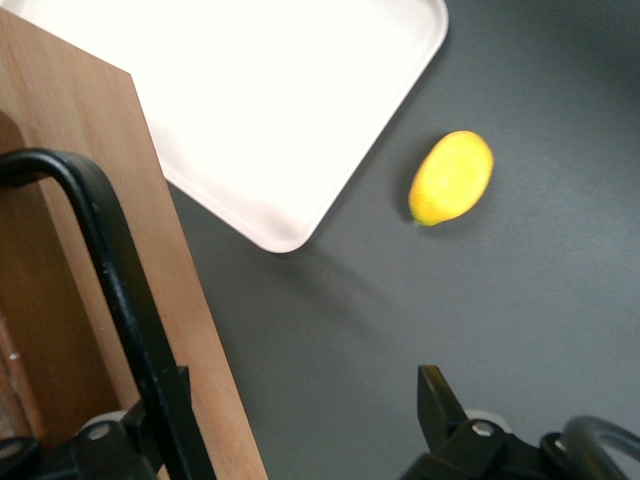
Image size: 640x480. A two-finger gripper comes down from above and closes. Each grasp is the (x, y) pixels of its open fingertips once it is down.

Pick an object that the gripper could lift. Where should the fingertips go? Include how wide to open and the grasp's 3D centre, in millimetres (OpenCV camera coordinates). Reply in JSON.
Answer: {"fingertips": [[411, 156], [481, 205]], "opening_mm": 75, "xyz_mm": [108, -53, 342]}

